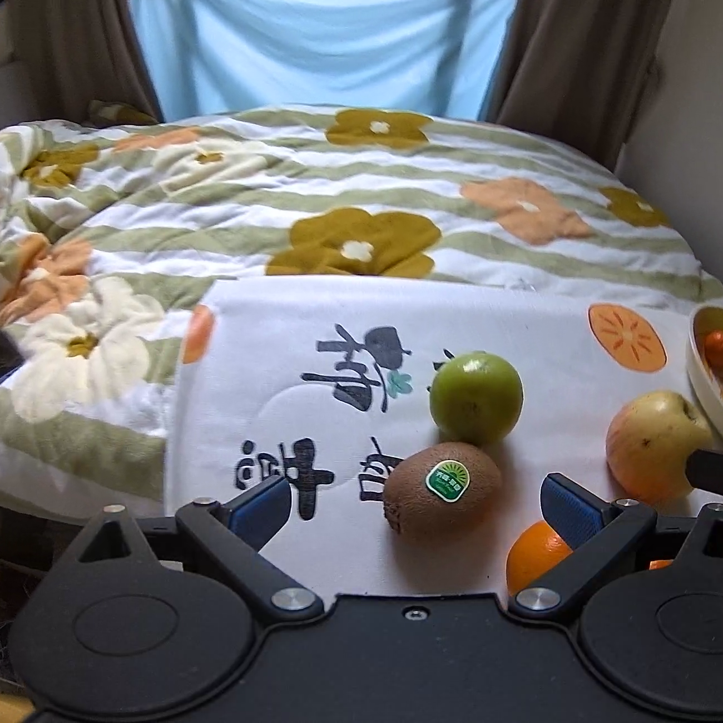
Operator: If this shot were displayed unmirrored, unlike a selfie preview, is the yellow apple at (656, 430) on the right or left of the kiwi at (440, 493)?
Robot: Right.
Operator: If one person said the yellow apple at (656, 430) is left of the kiwi at (440, 493) and another said the kiwi at (440, 493) is left of the yellow apple at (656, 430), which claim would be wrong, the second claim or the first claim?
Robot: The first claim.
